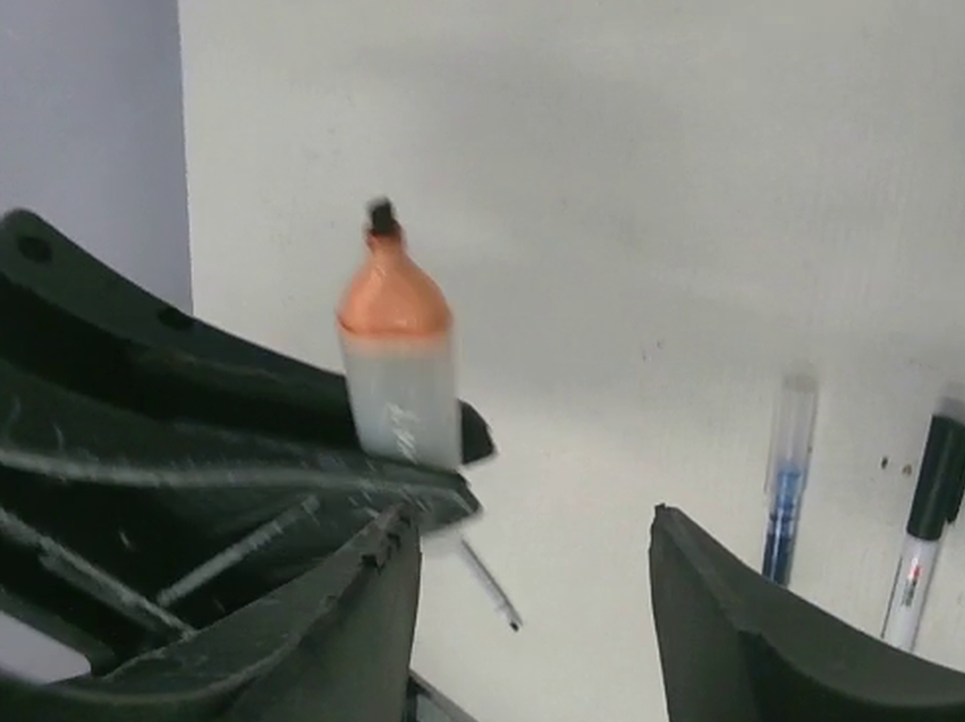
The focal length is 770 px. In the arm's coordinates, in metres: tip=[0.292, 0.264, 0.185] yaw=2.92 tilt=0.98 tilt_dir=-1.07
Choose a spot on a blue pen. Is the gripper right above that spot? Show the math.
Blue pen: at (798, 401)
Going straight down, the gripper lands at: (876, 413)
Offset right in the image ≈ -0.029 m
Offset up in the image ≈ 0.001 m
Image right, in the arm's axes = (cos(yaw), sin(yaw)) = (cos(2.92), sin(2.92)) = (-0.976, 0.220)
Image up, in the arm's axes = (-sin(yaw), cos(yaw)) = (-0.220, -0.976)
Move = offset right × image right + offset up × image up = -0.029 × (-0.976, 0.220) + 0.001 × (-0.220, -0.976) = (0.028, -0.007) m
Target = tip + move = (0.292, 0.264) + (0.028, -0.007) = (0.320, 0.257) m
Distance to move = √(0.028² + (-0.007)²) = 0.029 m
Lined up (within 0.02 m)? 0.029 ≥ 0.02, so no
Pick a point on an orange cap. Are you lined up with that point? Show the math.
Orange cap: at (393, 298)
Going straight down, the gripper lands at: (876, 413)
Offset right in the image ≈ -0.025 m
Offset up in the image ≈ 0.043 m
Image right, in the arm's axes = (cos(yaw), sin(yaw)) = (cos(2.92), sin(2.92)) = (-0.976, 0.220)
Image up, in the arm's axes = (-sin(yaw), cos(yaw)) = (-0.220, -0.976)
Move = offset right × image right + offset up × image up = -0.025 × (-0.976, 0.220) + 0.043 × (-0.220, -0.976) = (0.015, -0.047) m
Target = tip + move = (0.292, 0.264) + (0.015, -0.047) = (0.307, 0.217) m
Distance to move = √(0.015² + (-0.047)²) = 0.049 m
Lined up (within 0.02 m)? 0.049 ≥ 0.02, so no
